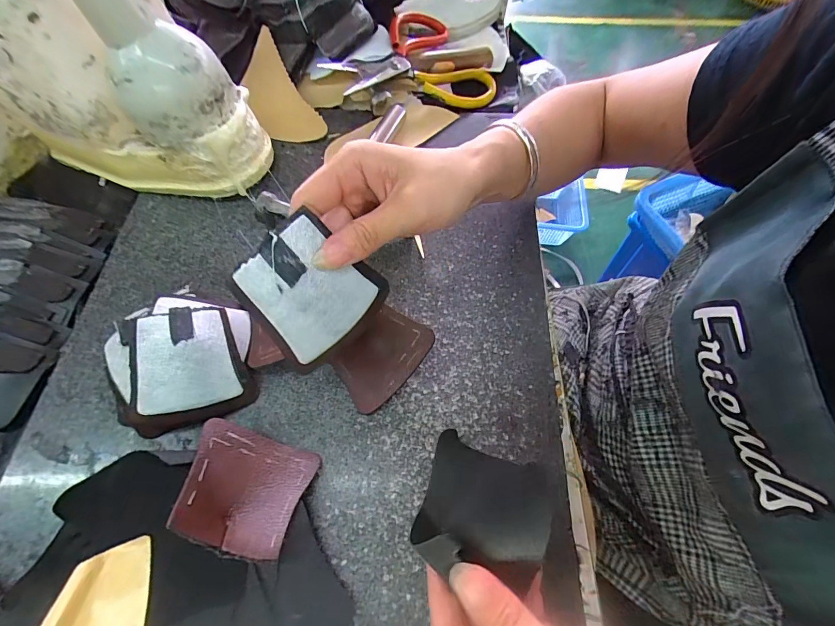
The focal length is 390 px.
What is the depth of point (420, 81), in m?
0.418
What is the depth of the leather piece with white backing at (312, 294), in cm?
22.1
